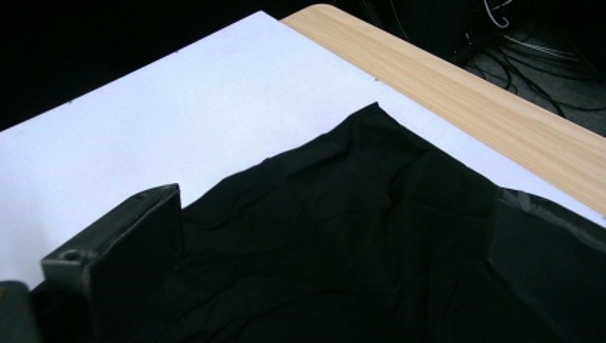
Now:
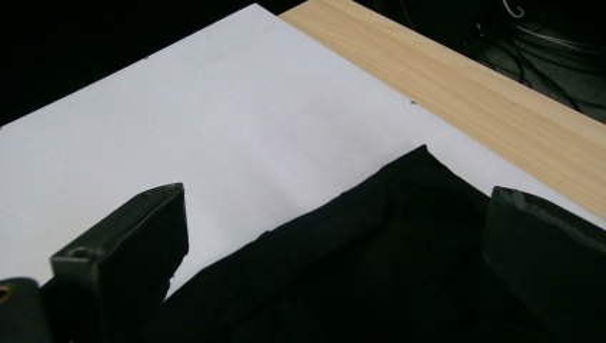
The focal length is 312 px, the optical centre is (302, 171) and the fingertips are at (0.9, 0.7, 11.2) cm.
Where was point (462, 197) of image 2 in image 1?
[400, 135]
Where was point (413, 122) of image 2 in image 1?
[375, 92]
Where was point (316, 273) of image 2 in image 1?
[300, 179]
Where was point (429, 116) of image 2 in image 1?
[387, 89]
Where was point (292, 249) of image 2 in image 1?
[284, 165]
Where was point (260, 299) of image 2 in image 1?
[263, 193]
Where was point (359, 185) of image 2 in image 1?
[333, 129]
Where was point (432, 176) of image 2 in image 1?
[380, 121]
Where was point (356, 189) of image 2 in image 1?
[330, 131]
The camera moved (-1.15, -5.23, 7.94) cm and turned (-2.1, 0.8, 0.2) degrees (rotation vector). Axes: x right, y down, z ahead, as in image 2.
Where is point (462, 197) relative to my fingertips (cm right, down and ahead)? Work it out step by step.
Same point in image 1: (400, 135)
Lens distortion: small
With the camera's turn undone = (400, 135) rotated by (2.1, -0.8, -0.2) degrees = (396, 123)
Disparity in y = 123 - 197 = -74 px
Pixels from centre = 123 - 171 = -48 px
Depth = (focal length * move down - pixels from centre * move ahead) / disparity = (312 * (-5.23) - (-48) * 7.94) / (-74) = (-1631.76 - (-381.12)) / (-74) = -1250.64 / (-74) = 16.9 cm
Right of the camera = (x - centre x) * depth / focal length = (462 - 302) * 16.9 / 312 = 8.7 cm
Down from the camera = (y - centre y) * depth / focal length = (197 - 171) * 16.9 / 312 = 1.4 cm
From the fingertips = (right, down, depth) - fingertips = (8.7, 1.4, 16.9) - (0.9, 0.7, 11.2) = (7.8, 0.7, 5.7) cm
Is that point where the fingertips would close? no
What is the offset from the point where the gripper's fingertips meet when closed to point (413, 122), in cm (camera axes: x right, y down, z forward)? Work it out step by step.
Same point in image 1: (375, 92)
Lens distortion: small
With the camera's turn undone = (375, 92) rotated by (2.1, -0.8, -0.2) degrees = (371, 80)
Disparity in x = 371 - 413 = -42 px
Pixels from centre = 371 - 302 = 69 px
Depth = (focal length * move right - pixels from centre * move ahead) / disparity = (312 * (-1.15) - 69 * 7.94) / (-42) = (-358.8 - 547.86) / (-42) = -906.66 / (-42) = 21.6 cm
Right of the camera = (x - centre x) * depth / focal length = (413 - 302) * 21.6 / 312 = 7.7 cm
Down from the camera = (y - centre y) * depth / focal length = (122 - 171) * 21.6 / 312 = -3.4 cm
From the fingertips = (right, down, depth) - fingertips = (7.7, -3.4, 21.6) - (0.9, 0.7, 11.2) = (6.8, -4.1, 10.4) cm
Is that point where the fingertips would close? no
